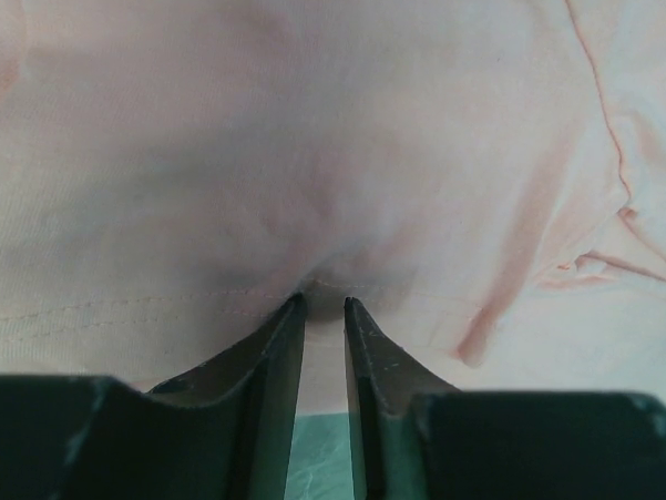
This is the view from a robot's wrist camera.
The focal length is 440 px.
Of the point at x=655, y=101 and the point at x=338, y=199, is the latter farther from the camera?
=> No
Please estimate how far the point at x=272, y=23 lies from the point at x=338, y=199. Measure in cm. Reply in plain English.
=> In the real scene, the point at x=272, y=23 and the point at x=338, y=199 are separated by 5.3 cm, point to point.
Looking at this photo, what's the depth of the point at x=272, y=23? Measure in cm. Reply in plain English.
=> The point at x=272, y=23 sits 10.6 cm from the camera.
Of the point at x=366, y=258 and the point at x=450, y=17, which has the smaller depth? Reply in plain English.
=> Out of the point at x=366, y=258 and the point at x=450, y=17, closest to the camera is the point at x=450, y=17.
